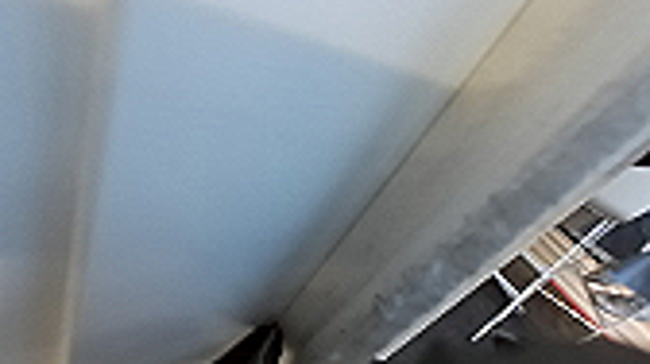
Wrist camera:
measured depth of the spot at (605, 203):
1.3 meters
